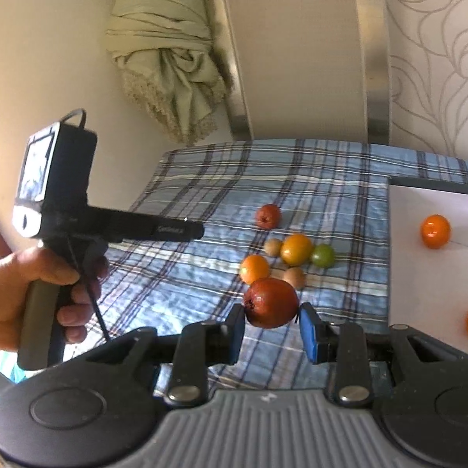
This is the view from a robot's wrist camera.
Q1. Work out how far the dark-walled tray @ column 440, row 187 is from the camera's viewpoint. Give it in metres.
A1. 0.360 m.

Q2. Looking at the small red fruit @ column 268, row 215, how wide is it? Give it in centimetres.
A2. 3.6 cm.

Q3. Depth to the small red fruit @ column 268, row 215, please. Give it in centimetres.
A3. 38.1 cm.

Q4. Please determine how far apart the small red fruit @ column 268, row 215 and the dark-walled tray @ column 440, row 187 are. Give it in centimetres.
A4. 25.2 cm.

